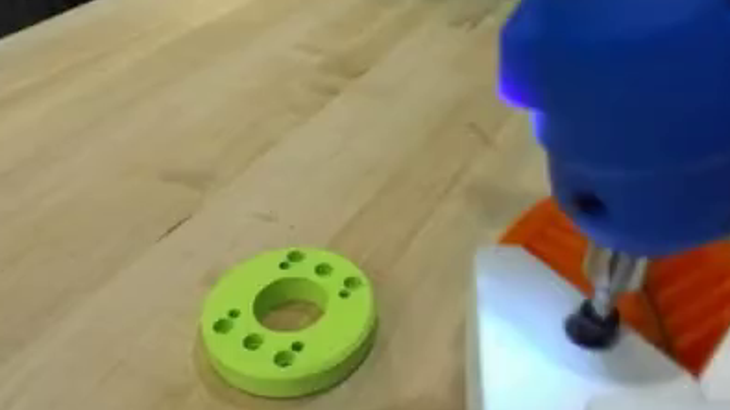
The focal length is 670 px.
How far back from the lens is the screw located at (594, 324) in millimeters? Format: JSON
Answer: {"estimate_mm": 96}
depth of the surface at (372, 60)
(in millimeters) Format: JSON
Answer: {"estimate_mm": 581}
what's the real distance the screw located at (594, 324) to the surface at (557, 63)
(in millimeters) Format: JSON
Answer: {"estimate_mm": 40}
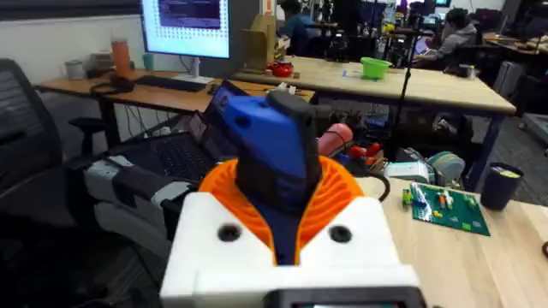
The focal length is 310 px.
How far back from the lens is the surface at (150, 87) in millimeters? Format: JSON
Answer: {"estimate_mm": 1896}
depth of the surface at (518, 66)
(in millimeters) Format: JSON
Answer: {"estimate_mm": 4010}
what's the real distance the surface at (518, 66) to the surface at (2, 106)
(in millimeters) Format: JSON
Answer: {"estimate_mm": 5107}
